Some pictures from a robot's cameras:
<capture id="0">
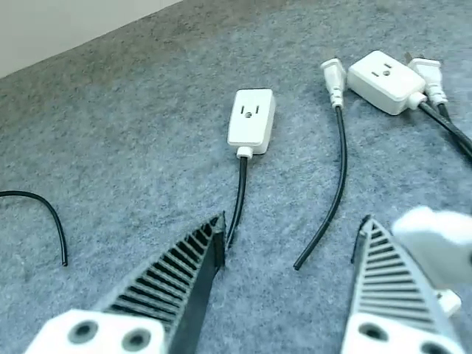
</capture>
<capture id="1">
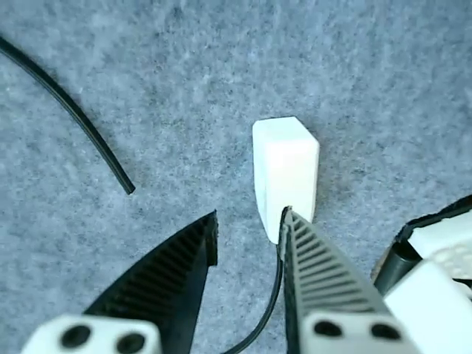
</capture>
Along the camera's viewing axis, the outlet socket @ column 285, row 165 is 125 mm out.
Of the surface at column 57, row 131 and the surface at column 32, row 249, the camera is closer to the surface at column 57, row 131.
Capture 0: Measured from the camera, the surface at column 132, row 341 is 74 mm away.
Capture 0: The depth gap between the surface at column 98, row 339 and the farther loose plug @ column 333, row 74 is 183 mm.
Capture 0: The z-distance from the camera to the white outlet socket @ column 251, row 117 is 249 mm.
